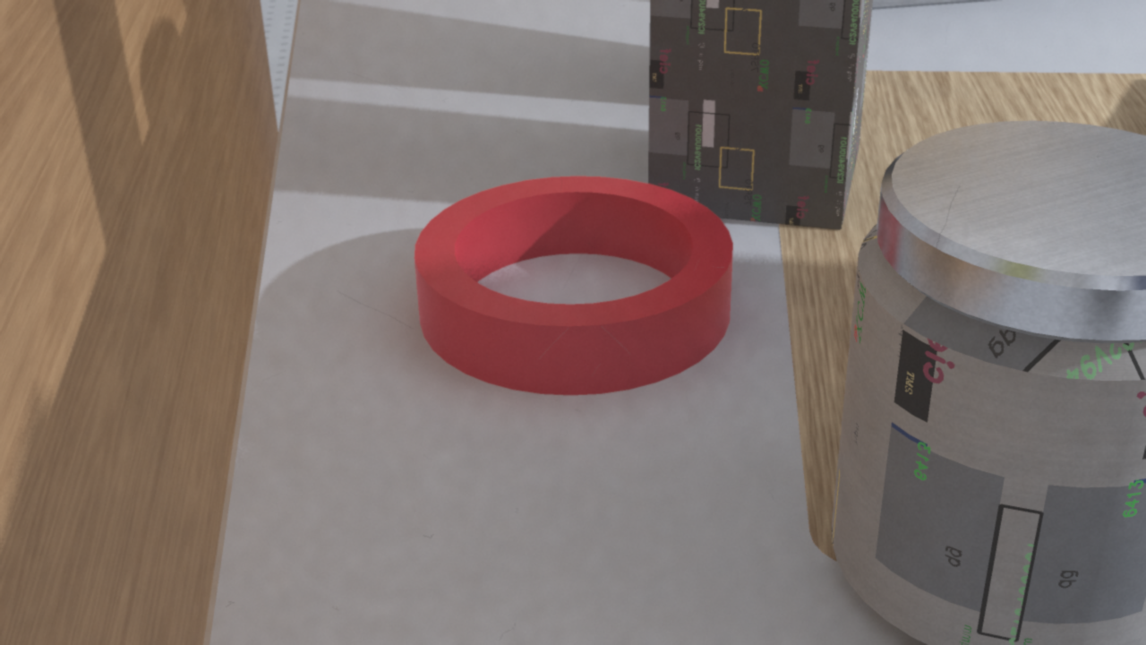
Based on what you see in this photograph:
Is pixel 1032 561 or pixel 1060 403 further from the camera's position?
pixel 1032 561

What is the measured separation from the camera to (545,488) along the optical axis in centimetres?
38.0

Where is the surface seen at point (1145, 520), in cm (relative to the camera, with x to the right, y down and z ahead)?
(11.8, 4.1, 29.0)

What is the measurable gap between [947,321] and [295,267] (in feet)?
0.881

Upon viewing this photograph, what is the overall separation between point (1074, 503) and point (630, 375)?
0.519 feet

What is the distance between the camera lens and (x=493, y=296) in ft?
1.383

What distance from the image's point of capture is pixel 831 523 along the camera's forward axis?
0.365m

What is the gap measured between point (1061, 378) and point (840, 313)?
0.185 meters

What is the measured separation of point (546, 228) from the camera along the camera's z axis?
488 mm

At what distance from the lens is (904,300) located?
0.959 ft

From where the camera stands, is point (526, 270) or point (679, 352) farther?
point (526, 270)

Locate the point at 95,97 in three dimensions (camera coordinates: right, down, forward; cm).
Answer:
(-19.5, -9.2, 57.5)

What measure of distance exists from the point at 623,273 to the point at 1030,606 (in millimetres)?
212

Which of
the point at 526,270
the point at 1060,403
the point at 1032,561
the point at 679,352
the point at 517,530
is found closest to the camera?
the point at 1060,403

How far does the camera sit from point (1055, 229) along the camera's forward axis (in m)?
0.281

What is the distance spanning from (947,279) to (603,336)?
14.5cm

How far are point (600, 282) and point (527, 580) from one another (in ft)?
0.494

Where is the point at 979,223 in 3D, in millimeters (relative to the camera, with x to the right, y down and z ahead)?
(82, -20, 284)

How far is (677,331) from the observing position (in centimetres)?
41.9

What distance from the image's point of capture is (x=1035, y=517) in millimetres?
289

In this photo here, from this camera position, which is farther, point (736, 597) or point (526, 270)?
point (526, 270)

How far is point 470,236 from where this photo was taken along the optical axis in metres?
0.466

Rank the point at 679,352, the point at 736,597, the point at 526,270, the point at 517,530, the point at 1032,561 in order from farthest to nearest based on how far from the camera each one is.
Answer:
1. the point at 526,270
2. the point at 679,352
3. the point at 517,530
4. the point at 736,597
5. the point at 1032,561
